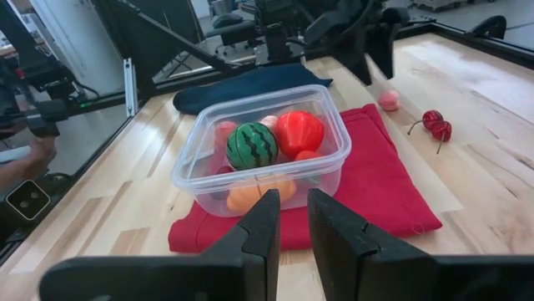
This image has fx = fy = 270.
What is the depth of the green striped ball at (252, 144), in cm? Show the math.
Actual size ≈ 5.7 cm
Edge pixels: (227, 149), (276, 141)
Size in the image = √((276 − 227)² + (149 − 141)²) = 50 px
Distance from the camera = focal length × actual size / size in the image = 270 × 5.7 / 50 = 30.8 cm
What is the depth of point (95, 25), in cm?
326.4
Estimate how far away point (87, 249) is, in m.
0.302
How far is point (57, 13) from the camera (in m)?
3.038
